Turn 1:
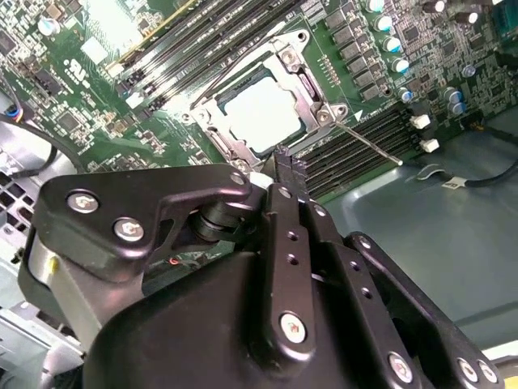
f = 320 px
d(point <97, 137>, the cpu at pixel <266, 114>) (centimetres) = 13
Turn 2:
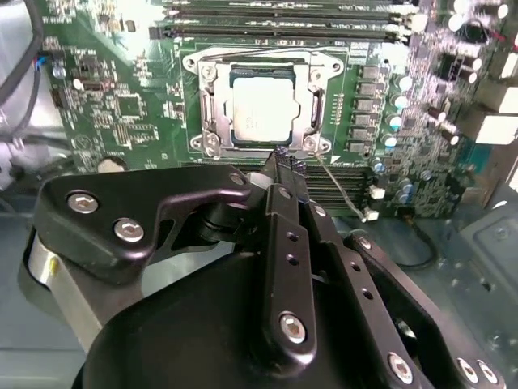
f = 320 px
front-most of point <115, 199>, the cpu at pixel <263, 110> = point <115, 199>
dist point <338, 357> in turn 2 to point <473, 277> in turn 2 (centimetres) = 18
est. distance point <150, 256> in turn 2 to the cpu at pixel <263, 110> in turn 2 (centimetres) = 16
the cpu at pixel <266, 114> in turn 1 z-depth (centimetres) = 22
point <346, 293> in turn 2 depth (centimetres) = 8
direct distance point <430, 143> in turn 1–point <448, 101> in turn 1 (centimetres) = 3
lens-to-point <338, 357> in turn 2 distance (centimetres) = 7
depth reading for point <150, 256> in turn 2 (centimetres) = 7
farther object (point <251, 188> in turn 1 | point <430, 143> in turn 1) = point <430, 143> in turn 1
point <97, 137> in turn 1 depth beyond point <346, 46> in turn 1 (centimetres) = 4
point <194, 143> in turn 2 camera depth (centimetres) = 24
